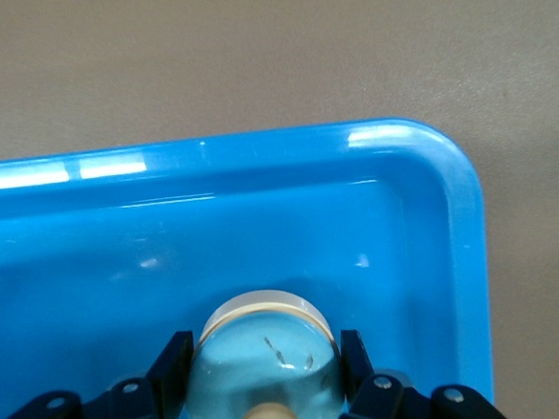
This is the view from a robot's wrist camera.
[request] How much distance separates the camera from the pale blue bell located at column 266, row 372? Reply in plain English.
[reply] The z-distance from the camera to the pale blue bell located at column 266, row 372 is 12.0 centimetres.
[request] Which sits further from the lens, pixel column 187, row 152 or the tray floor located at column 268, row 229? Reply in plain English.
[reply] In terms of distance to the camera, between the tray floor located at column 268, row 229 and pixel column 187, row 152 the larger belongs to the tray floor located at column 268, row 229.
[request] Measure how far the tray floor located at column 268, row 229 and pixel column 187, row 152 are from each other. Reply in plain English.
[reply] The tray floor located at column 268, row 229 and pixel column 187, row 152 sit about 5.4 centimetres from each other.
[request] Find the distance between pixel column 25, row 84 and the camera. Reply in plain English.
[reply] Along the camera's viewing axis, pixel column 25, row 84 is 17.7 centimetres out.
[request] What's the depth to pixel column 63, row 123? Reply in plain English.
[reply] The distance between the lens and pixel column 63, row 123 is 17.8 centimetres.
